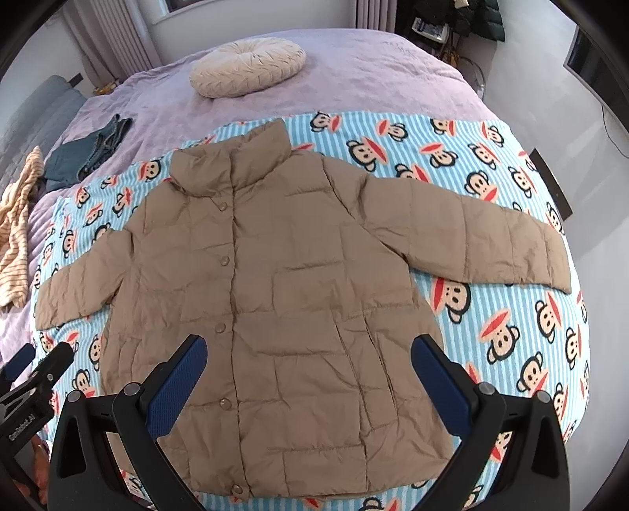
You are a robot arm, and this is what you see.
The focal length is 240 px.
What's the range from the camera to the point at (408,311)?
The camera is 28.8 centimetres from the point at (408,311).
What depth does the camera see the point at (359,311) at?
That's 29.5 centimetres.
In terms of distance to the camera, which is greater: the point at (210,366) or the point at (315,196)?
The point at (315,196) is further.
